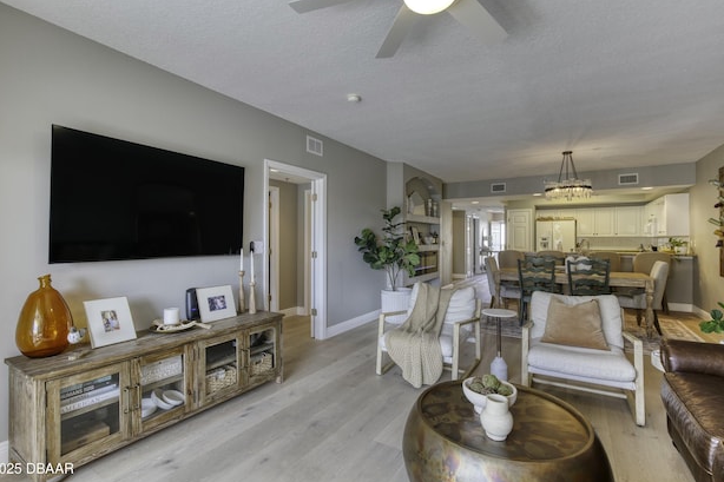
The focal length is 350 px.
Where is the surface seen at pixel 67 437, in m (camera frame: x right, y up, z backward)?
(-1.63, -1.09, -1.92)

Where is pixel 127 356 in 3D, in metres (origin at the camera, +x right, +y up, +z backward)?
(-1.41, -0.69, -2.10)

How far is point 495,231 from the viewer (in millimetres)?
14331

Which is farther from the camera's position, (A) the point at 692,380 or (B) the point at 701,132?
(B) the point at 701,132

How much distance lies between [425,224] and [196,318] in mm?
5186

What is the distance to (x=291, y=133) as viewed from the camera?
399 centimetres

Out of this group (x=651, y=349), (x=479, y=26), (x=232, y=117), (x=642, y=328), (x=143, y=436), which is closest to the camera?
(x=479, y=26)

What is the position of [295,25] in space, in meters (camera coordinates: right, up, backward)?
(-0.42, 1.35, -2.19)

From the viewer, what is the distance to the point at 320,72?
2.81 m

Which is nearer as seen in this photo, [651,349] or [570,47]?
[570,47]

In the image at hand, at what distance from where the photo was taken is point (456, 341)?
3012 mm

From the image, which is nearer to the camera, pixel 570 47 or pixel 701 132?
pixel 570 47

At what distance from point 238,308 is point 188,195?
1097 millimetres

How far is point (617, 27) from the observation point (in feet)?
7.29

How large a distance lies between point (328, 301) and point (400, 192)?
2.32 meters

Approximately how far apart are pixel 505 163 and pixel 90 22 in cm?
557

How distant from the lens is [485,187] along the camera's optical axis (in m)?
7.50

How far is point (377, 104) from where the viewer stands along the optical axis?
3.49 metres

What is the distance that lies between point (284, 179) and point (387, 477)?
416 cm

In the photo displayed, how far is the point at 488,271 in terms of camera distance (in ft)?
18.3

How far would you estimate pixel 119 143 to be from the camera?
7.92 feet

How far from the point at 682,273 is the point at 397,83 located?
6.42 m

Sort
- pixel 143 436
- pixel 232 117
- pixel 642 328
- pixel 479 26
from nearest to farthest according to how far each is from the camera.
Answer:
pixel 479 26 < pixel 143 436 < pixel 232 117 < pixel 642 328
